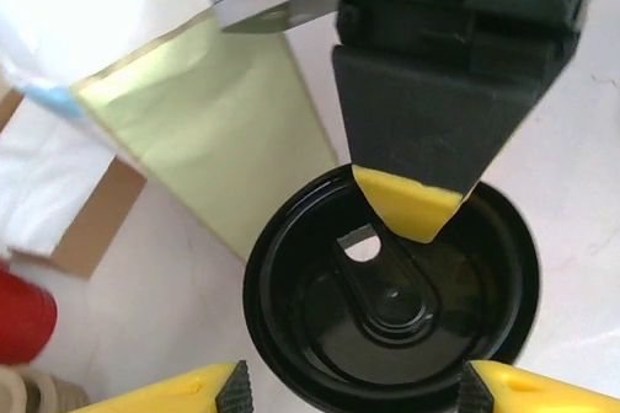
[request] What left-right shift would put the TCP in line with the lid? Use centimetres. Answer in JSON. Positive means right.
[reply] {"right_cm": 0.5}
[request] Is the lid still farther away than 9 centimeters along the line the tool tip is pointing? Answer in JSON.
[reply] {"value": false}
